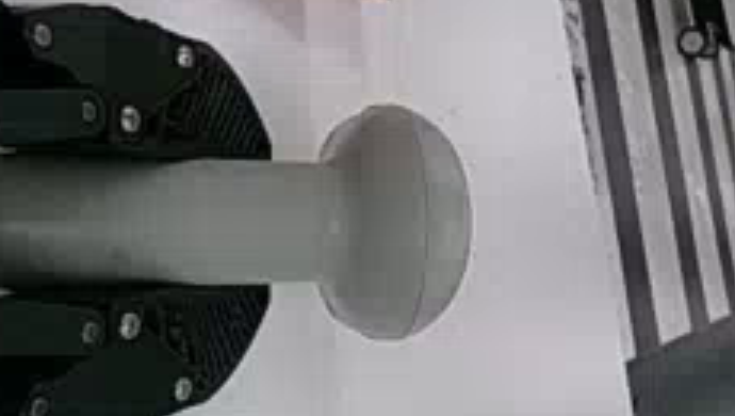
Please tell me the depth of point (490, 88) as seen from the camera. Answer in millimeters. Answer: 473 mm
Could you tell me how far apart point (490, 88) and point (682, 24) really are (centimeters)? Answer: 456.6 cm
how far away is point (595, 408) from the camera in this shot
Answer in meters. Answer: 0.508 m
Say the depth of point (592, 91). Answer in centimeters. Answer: 279.4 cm
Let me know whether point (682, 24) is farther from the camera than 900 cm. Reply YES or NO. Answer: NO
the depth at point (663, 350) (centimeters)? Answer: 292.1 cm
